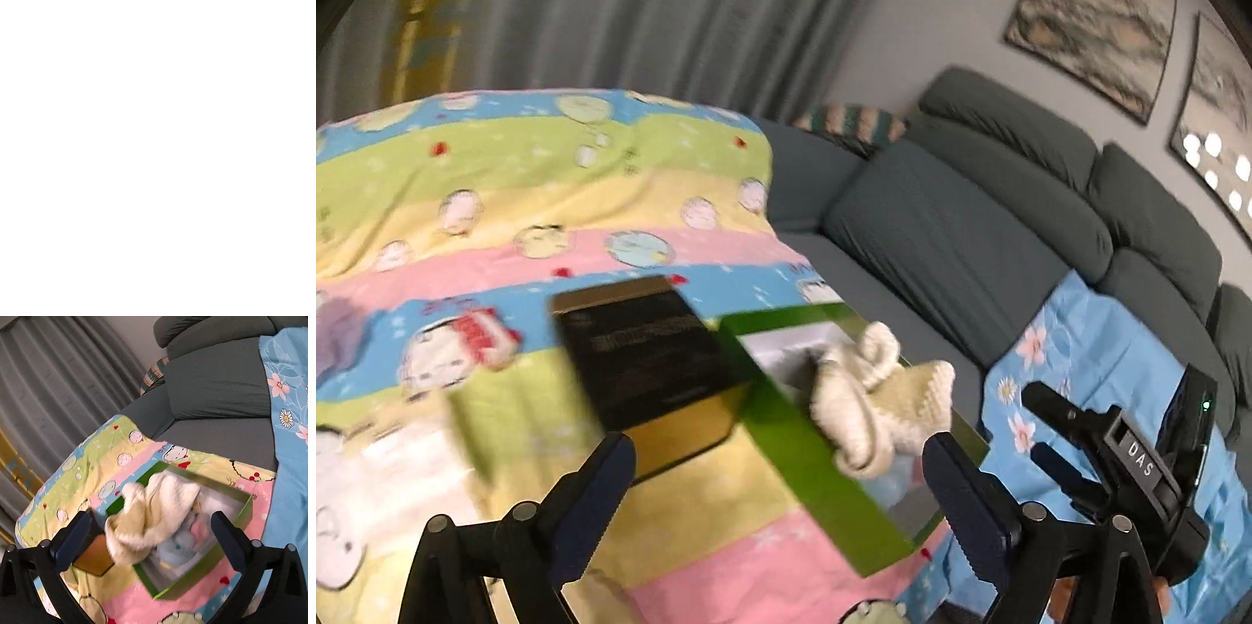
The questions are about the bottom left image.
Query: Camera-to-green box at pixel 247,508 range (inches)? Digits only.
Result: 6.8
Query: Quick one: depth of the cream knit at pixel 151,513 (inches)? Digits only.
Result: 8.0
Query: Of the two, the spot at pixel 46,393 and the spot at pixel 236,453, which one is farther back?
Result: spot at pixel 46,393
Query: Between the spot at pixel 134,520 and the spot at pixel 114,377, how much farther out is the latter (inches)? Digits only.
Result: 33.5
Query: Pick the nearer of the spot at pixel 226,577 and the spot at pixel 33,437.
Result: spot at pixel 226,577
